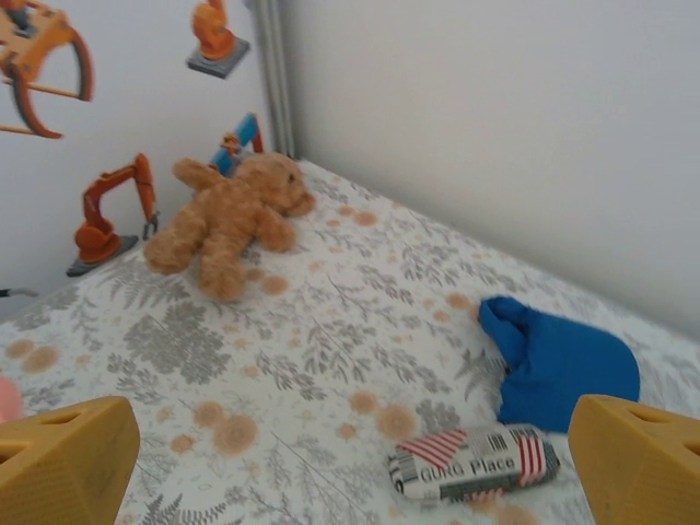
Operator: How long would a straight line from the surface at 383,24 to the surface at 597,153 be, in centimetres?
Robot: Straight line: 36.0 cm.
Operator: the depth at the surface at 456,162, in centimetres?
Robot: That's 68.2 cm.
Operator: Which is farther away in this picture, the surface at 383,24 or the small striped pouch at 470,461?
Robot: the surface at 383,24
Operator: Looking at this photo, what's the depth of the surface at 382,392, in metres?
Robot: Around 0.494 m.
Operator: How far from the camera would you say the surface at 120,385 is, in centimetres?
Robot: It's roughly 50.9 cm from the lens.
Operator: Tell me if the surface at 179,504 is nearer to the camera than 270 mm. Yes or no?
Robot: no
